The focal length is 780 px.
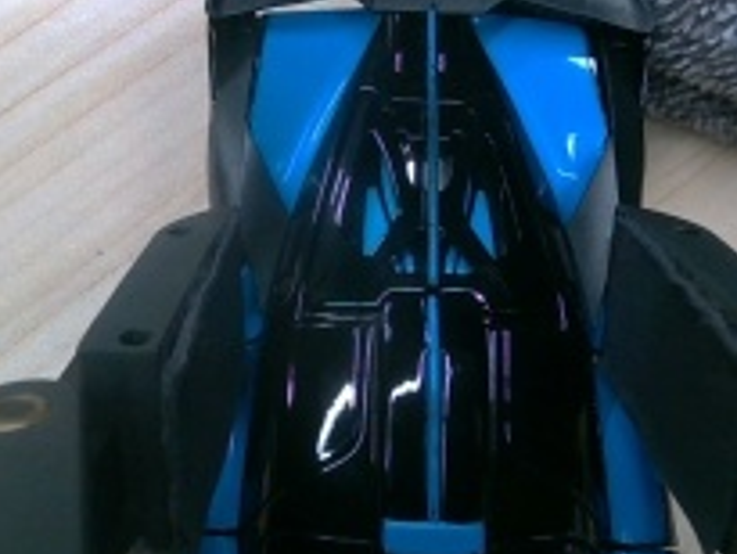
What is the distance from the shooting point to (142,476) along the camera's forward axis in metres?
0.07

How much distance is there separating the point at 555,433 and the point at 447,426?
13mm

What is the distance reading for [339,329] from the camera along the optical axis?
0.09 metres

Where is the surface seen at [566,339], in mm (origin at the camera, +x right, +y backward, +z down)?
(23, -92, 7)

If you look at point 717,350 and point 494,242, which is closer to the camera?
point 717,350

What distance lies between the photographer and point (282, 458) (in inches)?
3.42

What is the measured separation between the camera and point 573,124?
0.10 meters

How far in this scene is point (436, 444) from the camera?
8.5 cm

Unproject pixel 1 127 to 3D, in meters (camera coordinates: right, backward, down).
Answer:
(-0.069, -0.143, -0.028)

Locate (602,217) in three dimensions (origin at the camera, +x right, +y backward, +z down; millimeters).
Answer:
(29, -97, -7)

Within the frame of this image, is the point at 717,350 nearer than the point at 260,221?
Yes

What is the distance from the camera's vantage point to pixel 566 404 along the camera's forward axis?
0.295 feet

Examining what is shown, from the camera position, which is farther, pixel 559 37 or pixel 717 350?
pixel 559 37

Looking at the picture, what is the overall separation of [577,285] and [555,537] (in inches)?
1.12

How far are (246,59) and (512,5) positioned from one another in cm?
3.6

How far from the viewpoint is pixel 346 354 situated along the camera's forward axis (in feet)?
0.29

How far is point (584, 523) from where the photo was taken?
0.09 meters

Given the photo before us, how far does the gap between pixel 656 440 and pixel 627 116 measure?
0.138 feet

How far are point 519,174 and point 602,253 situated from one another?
0.01 metres

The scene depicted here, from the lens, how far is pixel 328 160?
0.316 feet
